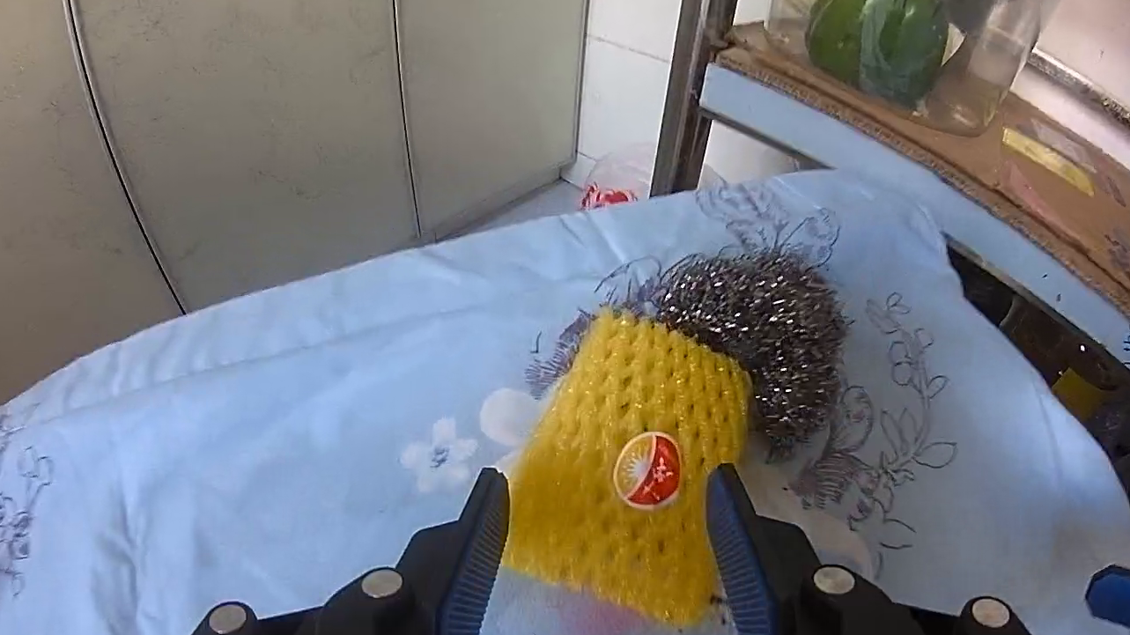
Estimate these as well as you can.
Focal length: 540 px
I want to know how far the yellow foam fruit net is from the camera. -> Approximately 12.8 centimeters.
